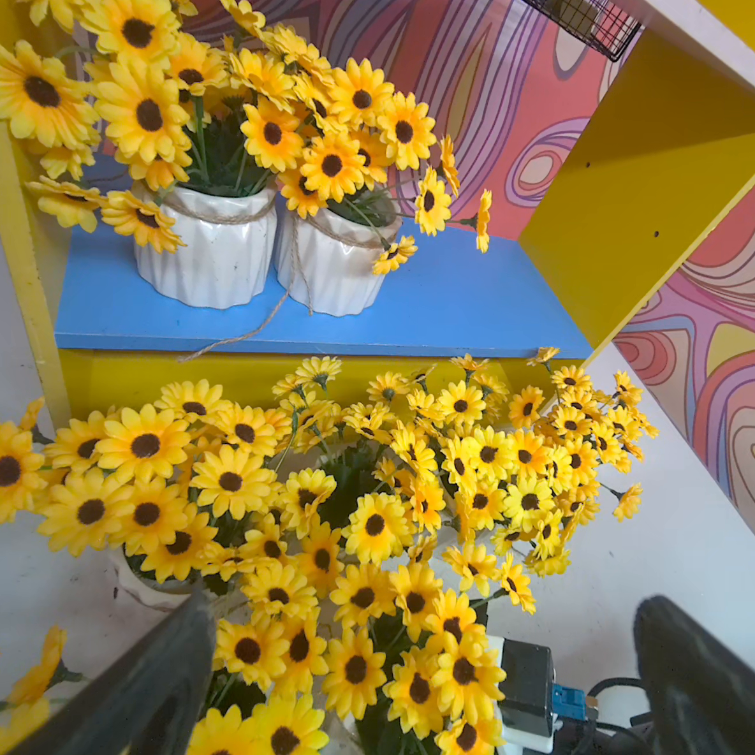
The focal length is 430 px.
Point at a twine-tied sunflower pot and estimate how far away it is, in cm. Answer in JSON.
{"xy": [212, 275], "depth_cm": 28.5}
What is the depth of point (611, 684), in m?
0.406
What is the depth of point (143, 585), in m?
0.244
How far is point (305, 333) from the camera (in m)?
0.331
